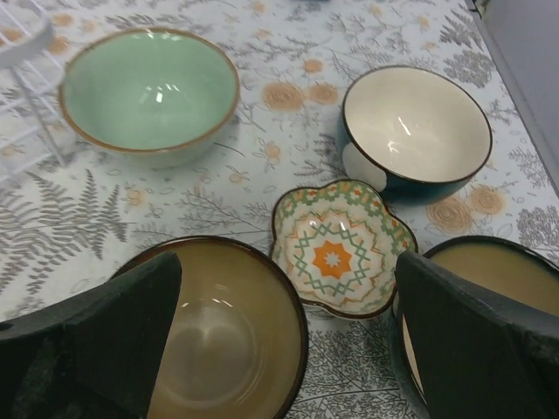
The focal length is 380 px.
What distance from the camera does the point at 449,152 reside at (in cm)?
29.9

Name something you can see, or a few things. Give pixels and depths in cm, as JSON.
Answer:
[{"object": "dark teal bowl", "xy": [415, 127], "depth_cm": 32.0}, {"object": "mint green bowl", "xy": [147, 88], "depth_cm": 30.3}, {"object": "small flower-shaped patterned dish", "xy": [342, 249], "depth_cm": 27.3}]

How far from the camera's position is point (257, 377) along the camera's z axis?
20.6 cm

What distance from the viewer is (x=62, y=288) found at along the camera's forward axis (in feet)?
0.825

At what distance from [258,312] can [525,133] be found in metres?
0.330

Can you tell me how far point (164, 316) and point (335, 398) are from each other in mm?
151

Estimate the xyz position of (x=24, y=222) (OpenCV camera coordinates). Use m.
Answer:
(-0.181, 0.009, 0.271)

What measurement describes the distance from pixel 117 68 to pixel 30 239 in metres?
0.140

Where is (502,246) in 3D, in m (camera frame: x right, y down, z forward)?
(0.135, 0.023, 0.224)

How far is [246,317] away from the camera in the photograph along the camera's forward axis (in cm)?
22.8

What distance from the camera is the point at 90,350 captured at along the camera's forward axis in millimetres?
85

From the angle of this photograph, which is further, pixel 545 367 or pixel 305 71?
pixel 305 71

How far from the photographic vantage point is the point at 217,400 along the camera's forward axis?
22.0 centimetres

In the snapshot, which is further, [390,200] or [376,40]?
[376,40]

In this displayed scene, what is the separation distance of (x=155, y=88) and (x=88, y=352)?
10.24 inches

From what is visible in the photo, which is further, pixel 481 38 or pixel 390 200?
pixel 481 38

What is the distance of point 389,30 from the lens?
427mm

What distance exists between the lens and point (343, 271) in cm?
26.7
